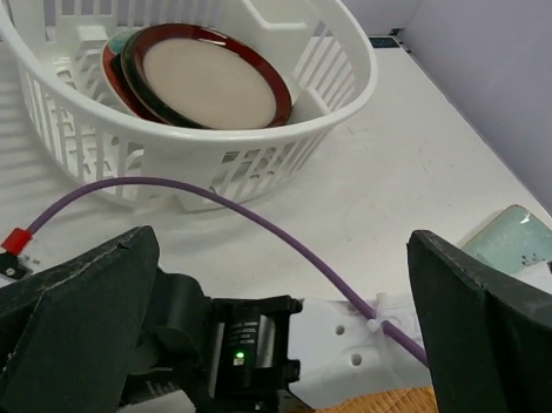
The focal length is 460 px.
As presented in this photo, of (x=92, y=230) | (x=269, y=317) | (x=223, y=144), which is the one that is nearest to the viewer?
(x=269, y=317)

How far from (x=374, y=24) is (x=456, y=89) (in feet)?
0.710

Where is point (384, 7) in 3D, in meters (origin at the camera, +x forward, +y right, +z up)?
(0.901, 0.219, 0.401)

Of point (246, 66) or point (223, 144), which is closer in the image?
point (223, 144)

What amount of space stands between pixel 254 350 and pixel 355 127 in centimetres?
48.9

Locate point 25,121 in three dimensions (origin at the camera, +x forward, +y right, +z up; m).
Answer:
(0.529, -0.284, 0.097)

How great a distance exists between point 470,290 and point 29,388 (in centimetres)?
8.6

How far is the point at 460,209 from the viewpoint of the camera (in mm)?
687

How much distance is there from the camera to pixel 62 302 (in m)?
0.095

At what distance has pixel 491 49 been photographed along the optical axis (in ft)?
2.723

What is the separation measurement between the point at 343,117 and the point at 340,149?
8.48 inches

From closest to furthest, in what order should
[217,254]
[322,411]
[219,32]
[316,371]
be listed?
[316,371] → [322,411] → [217,254] → [219,32]

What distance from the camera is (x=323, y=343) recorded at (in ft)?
0.975

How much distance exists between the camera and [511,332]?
0.250 feet

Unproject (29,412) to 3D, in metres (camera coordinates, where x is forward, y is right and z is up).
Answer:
(0.085, -0.044, -0.037)

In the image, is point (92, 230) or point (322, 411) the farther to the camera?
point (92, 230)

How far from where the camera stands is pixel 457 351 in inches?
4.06

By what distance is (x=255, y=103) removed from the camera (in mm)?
574

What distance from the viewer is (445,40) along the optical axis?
0.906 m

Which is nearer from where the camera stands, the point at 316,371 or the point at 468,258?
the point at 468,258

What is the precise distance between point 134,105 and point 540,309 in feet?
1.581

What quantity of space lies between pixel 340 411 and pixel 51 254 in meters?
0.314

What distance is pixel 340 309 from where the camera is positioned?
30.9 cm
